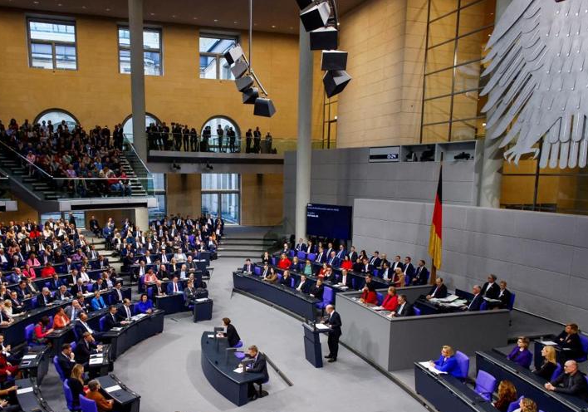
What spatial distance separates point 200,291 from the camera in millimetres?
14453

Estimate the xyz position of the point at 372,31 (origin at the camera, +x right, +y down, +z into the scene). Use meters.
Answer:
(3.16, -7.35, 22.72)

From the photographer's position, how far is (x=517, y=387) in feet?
27.8

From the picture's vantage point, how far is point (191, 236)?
2275cm

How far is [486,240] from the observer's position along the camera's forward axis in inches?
578

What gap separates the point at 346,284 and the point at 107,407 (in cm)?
946

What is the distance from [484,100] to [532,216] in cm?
728

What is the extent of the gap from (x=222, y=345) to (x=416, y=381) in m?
3.85

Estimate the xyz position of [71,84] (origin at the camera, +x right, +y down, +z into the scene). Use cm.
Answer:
(-1209, -659, 2612)

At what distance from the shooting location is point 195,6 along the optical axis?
2553 cm

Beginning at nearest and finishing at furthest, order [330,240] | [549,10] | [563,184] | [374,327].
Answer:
[374,327] < [549,10] < [563,184] < [330,240]

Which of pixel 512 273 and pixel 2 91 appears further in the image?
pixel 2 91

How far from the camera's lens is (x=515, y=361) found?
9018 mm

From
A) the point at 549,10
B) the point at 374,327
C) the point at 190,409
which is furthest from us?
the point at 549,10

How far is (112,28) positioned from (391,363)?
24.4 meters

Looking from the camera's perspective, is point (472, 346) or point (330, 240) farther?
point (330, 240)

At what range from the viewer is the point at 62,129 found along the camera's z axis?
2335 centimetres

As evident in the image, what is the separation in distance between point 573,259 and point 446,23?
37.9 feet

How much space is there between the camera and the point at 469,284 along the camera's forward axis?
15236 mm

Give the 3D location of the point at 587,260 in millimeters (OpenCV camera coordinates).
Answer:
(6434, 1287, 12073)

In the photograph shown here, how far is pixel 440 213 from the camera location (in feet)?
41.2

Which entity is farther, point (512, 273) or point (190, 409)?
point (512, 273)

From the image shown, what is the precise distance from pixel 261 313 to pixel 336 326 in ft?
14.1
